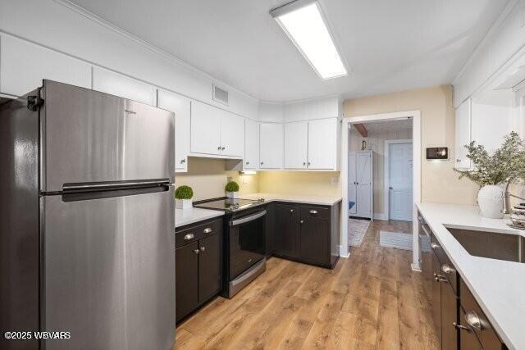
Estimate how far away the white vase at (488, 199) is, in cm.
190.4
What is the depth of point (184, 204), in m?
2.535
